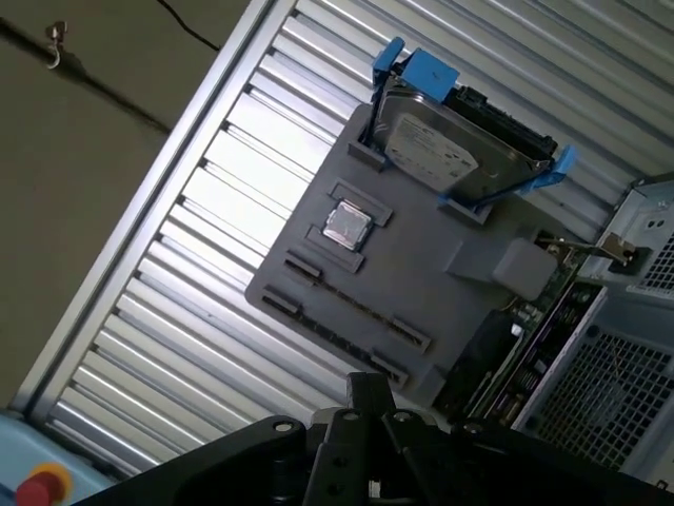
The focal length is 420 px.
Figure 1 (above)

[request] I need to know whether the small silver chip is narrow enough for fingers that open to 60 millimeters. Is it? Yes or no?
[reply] Yes.
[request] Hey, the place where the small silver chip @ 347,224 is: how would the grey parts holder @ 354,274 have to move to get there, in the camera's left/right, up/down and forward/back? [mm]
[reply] Left: 6 millimeters; up: 44 millimeters; back: 12 millimeters.
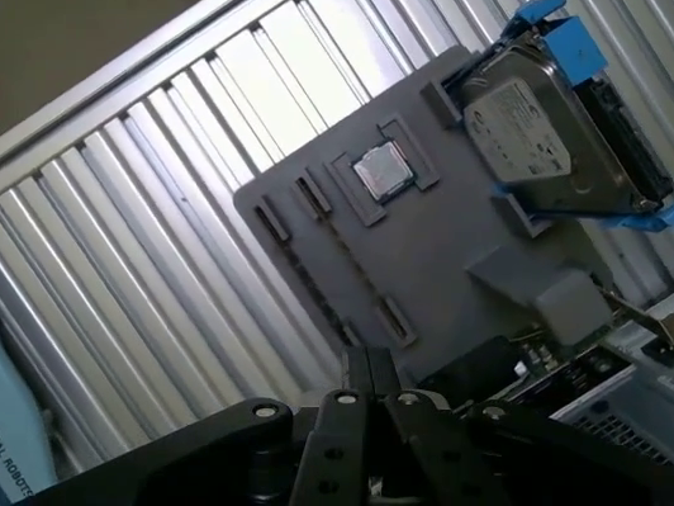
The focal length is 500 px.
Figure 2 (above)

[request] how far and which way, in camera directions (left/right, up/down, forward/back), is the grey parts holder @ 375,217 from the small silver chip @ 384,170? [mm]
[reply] Left: 6 millimeters; down: 33 millimeters; forward: 2 millimeters.
